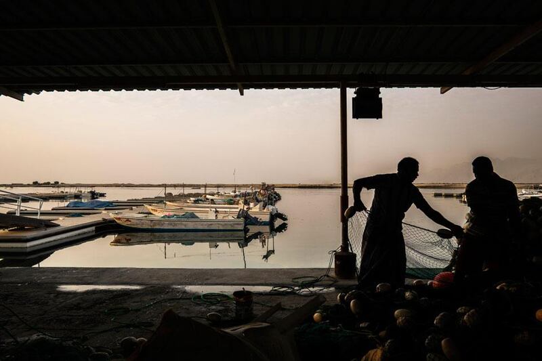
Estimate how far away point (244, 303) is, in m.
3.938
